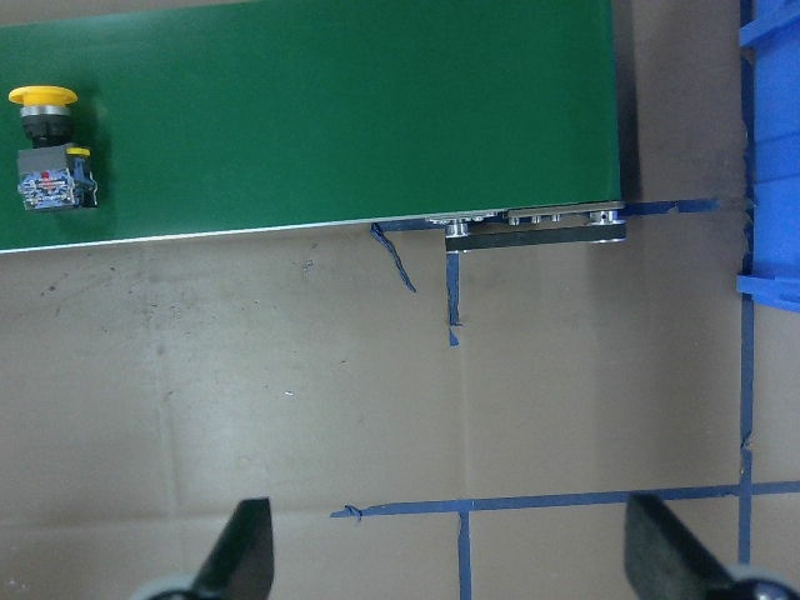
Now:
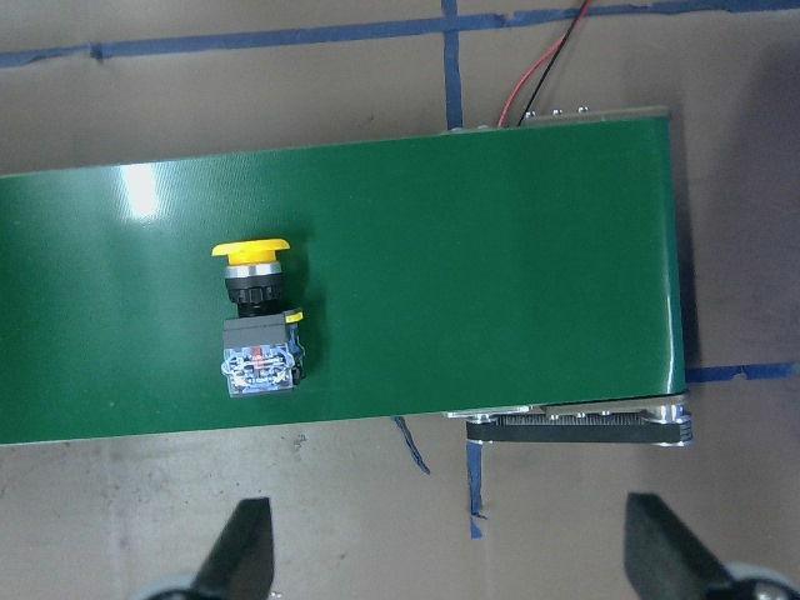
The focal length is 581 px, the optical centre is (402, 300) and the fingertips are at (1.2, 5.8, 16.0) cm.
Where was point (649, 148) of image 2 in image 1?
out of view
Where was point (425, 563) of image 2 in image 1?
[412, 367]
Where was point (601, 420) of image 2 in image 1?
[553, 224]
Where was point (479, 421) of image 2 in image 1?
[455, 235]
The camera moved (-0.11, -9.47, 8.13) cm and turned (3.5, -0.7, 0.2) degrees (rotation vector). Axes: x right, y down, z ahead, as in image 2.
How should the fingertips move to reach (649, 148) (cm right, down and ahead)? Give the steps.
Match in image 1: out of view, so can't triangulate
Estimated depth ≈ 31.1 cm
Right of the camera = (x - centre x) · depth / focal length = (649 - 402) · 31.1 / 581 = 13.2 cm
Down from the camera = (y - centre y) · depth / focal length = (148 - 300) · 31.1 / 581 = -8.1 cm
Offset = (right, down, depth) - fingertips = (13.2, -8.1, 31.1) - (1.2, 5.8, 16.0) = (12.0, -13.9, 15.1) cm
Between the fingers? no
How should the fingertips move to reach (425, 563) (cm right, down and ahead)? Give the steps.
Match in image 1: (412, 367)
Lens distortion: small
Corrected for the turn = (412, 367) rotated by (-3.5, 0.7, -0.2) degrees = (420, 403)
Shift in y = 403 - 563 = -160 px
Pixels from centre = 403 - 300 = 103 px
Depth = (focal length · move down - pixels from centre · move ahead) / shift = (581 · (-9.47) - 103 · 8.13) / (-160) = (-5502.07 - 837.39) / (-160) = -6339.46 / (-160) = 39.6 cm
Right of the camera = (x - centre x) · depth / focal length = (425 - 402) · 39.6 / 581 = 1.6 cm
Down from the camera = (y - centre y) · depth / focal length = (563 - 300) · 39.6 / 581 = 17.9 cm
Offset = (right, down, depth) - fingertips = (1.6, 17.9, 39.6) - (1.2, 5.8, 16.0) = (0.4, 12.1, 23.6) cm
Between the fingers? no
